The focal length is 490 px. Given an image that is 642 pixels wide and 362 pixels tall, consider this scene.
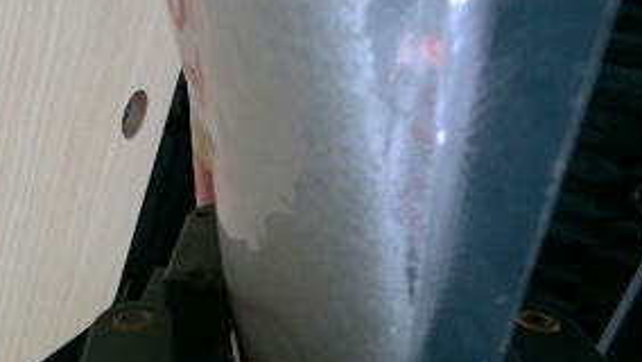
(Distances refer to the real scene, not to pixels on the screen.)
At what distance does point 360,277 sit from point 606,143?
2173mm

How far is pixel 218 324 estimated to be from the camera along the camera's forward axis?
0.247 ft

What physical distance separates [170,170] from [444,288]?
1241 millimetres

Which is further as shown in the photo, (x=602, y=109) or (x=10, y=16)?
(x=602, y=109)

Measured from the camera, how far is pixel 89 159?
0.405 metres

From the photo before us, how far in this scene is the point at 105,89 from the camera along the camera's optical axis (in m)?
0.394

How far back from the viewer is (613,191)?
196.7 centimetres

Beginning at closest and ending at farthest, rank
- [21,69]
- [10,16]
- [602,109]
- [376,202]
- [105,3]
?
[376,202], [10,16], [21,69], [105,3], [602,109]

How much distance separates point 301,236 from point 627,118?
2200mm

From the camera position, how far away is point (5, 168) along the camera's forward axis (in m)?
0.302

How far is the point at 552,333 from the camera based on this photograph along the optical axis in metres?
0.074

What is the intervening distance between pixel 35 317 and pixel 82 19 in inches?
10.10

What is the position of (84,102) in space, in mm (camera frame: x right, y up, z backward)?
(-185, 62, -370)

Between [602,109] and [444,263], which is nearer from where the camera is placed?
[444,263]

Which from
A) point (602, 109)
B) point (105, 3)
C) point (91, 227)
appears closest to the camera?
point (105, 3)

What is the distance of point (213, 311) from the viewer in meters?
0.077

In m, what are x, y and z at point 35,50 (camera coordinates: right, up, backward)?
(-0.181, 0.083, -0.296)

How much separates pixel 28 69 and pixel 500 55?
320mm

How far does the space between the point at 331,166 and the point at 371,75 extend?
1.2cm

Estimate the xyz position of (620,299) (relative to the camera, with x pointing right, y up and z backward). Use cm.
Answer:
(112.9, -45.5, -197.7)

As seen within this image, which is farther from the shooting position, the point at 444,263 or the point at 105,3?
the point at 105,3

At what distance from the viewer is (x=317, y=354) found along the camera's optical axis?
0.244 feet

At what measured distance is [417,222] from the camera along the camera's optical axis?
63mm
